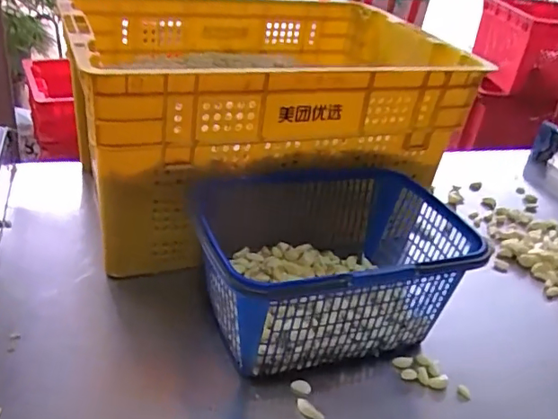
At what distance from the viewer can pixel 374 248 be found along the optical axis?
2.750 ft

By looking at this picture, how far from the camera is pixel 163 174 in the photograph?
0.687 m

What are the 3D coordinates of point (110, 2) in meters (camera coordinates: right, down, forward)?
(-0.317, -0.389, 0.981)

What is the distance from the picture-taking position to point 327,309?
582 mm

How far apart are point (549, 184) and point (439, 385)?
82.5 centimetres

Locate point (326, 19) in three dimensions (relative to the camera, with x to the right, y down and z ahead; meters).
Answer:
(0.094, -0.378, 1.066)

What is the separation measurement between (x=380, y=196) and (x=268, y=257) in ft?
0.624

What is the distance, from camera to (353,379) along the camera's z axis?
26.32 inches

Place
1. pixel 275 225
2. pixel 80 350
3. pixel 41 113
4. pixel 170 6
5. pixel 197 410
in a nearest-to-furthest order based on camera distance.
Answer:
pixel 197 410
pixel 80 350
pixel 275 225
pixel 170 6
pixel 41 113

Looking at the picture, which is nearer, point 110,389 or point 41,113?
point 110,389

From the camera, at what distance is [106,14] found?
97.0 cm

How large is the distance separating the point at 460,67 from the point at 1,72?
215.8 centimetres

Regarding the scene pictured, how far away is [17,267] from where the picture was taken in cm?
76.1

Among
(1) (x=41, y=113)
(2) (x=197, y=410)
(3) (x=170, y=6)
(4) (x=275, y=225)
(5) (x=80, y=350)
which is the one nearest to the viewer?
(2) (x=197, y=410)

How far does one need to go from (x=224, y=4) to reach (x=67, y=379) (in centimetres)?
71.5

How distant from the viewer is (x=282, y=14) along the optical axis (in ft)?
3.438

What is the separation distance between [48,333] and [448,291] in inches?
20.28

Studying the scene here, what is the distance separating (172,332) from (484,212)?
2.154 feet

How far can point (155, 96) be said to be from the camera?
625 mm

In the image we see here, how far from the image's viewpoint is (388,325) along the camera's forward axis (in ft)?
2.153

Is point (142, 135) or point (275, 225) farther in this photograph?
point (275, 225)

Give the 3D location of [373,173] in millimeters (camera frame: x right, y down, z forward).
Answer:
(138, -52, 791)
